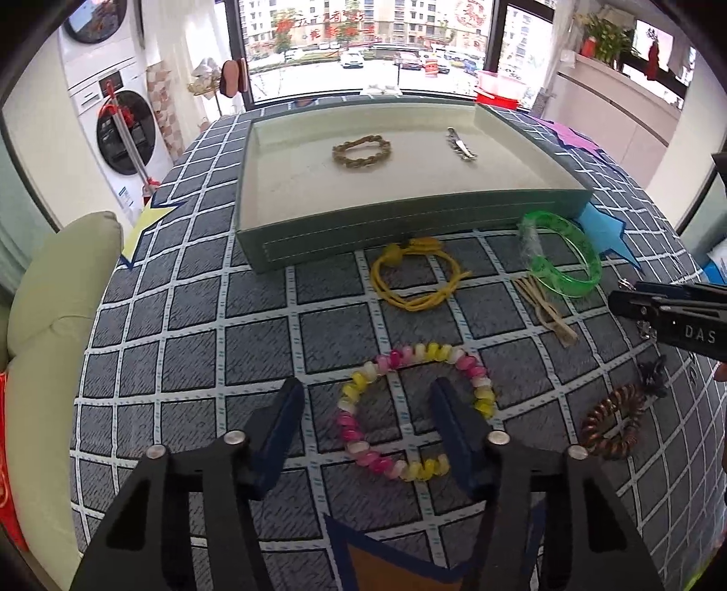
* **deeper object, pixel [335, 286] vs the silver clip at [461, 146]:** the silver clip at [461, 146]
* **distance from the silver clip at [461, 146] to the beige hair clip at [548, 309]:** 19 cm
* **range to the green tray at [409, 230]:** 17 cm
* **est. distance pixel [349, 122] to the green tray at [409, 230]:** 20 cm
